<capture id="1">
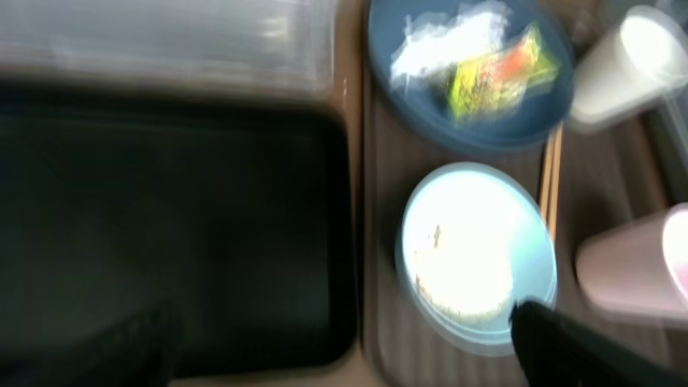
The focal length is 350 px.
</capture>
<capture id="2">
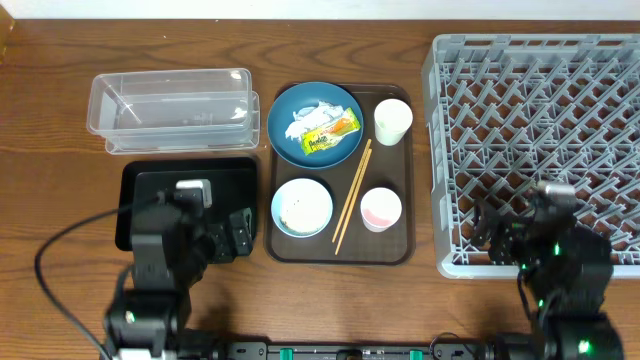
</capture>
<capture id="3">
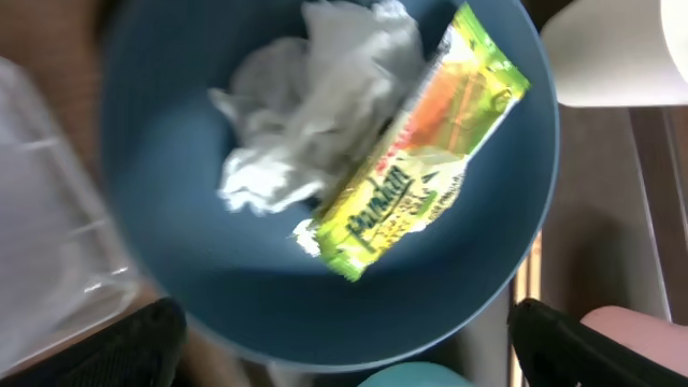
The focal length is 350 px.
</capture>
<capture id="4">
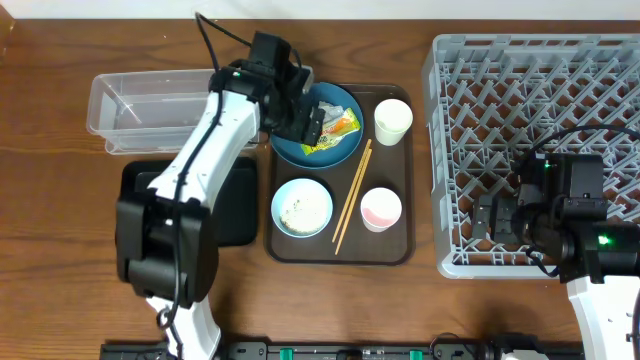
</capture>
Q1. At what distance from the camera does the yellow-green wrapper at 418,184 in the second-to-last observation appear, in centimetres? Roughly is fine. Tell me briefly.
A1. Depth: 17 cm.

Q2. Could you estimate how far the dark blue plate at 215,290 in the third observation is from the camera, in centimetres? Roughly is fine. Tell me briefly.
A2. Estimated at 16 cm.

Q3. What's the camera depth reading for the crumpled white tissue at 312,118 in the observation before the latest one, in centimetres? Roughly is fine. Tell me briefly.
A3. 16 cm from the camera.

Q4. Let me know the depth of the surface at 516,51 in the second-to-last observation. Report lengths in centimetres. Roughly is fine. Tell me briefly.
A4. 16 cm from the camera.

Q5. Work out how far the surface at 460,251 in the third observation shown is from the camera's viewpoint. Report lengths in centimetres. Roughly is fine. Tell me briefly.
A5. About 19 cm.

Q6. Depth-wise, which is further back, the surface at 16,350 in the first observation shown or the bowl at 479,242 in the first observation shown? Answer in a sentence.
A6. That would be the bowl at 479,242 in the first observation shown.

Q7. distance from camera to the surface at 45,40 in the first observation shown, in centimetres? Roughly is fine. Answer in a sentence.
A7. It's 27 cm away.

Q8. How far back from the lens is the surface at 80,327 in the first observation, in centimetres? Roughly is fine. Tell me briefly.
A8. Looks like 21 cm.

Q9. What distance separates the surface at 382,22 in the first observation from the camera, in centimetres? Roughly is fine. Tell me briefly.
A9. 32 cm, roughly.

